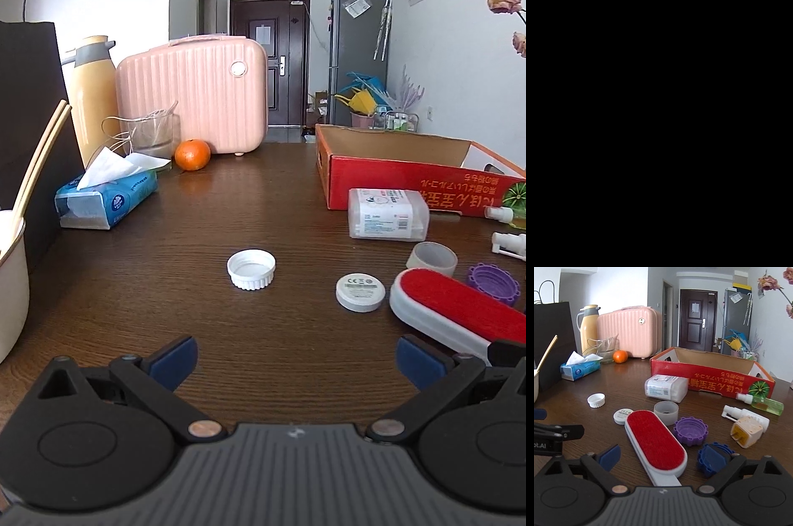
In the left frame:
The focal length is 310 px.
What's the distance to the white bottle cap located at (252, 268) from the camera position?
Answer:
approx. 26 centimeters
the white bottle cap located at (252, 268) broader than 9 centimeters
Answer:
no
